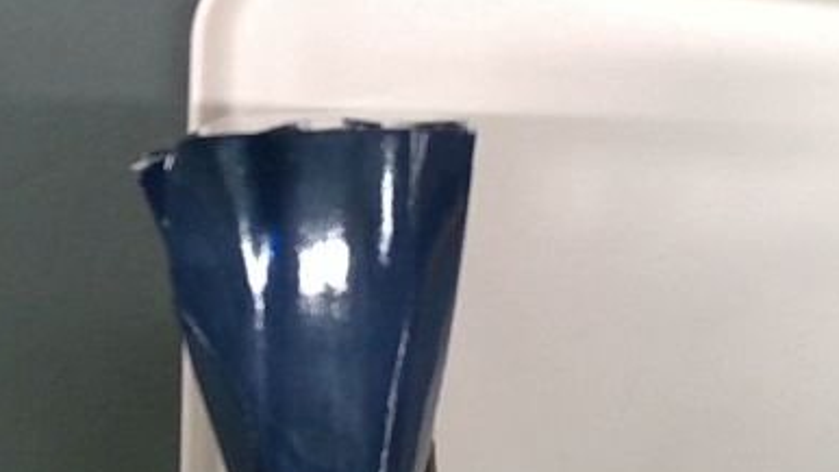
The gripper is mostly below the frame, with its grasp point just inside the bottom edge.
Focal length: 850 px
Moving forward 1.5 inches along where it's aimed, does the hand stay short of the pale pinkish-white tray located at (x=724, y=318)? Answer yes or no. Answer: Yes.
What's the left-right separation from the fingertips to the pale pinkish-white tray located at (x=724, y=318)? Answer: 0.108 metres to the right.
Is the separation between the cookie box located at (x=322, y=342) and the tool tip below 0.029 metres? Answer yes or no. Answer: No.
